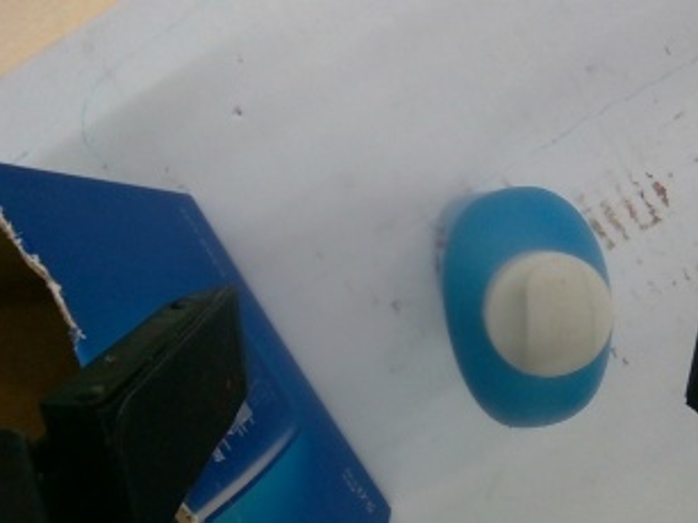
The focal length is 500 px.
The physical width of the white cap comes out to 1.2 inches.
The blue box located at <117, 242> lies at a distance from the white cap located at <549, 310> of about 7.2 inches.
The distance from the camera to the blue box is 8.2 inches.
